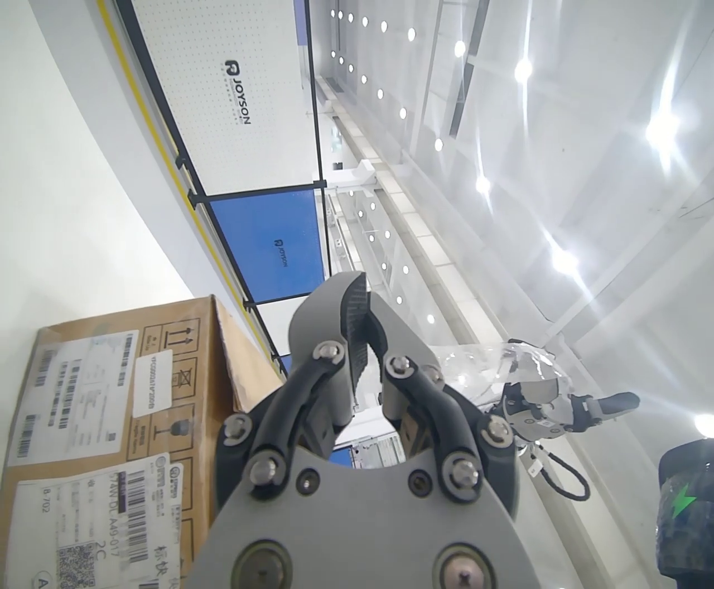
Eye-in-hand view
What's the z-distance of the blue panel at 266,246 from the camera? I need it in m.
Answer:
Roughly 2.764 m from the viewpoint.
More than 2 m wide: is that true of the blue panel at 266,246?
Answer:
no
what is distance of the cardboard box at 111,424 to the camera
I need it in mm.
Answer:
Maybe 185 mm.
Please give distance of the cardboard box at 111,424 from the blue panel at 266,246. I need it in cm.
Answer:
Roughly 277.5 cm.
